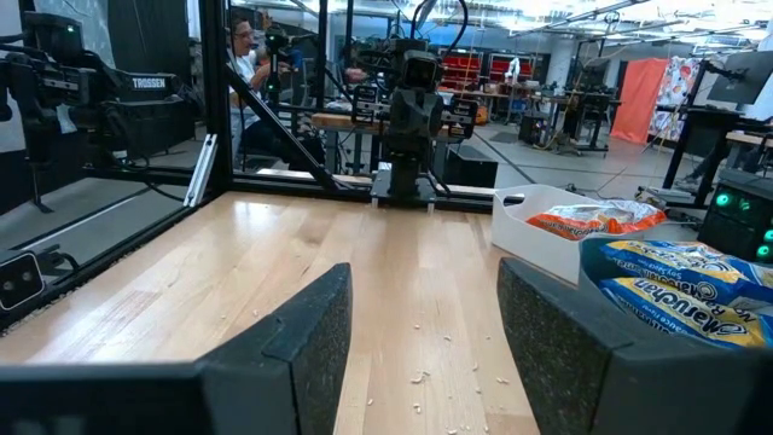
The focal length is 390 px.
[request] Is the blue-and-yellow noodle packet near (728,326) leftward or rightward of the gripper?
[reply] right
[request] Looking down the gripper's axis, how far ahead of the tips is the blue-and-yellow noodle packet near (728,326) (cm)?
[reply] 16.4 centimetres
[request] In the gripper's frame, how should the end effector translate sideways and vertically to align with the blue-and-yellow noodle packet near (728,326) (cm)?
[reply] right: 26.1 centimetres; down: 13.3 centimetres
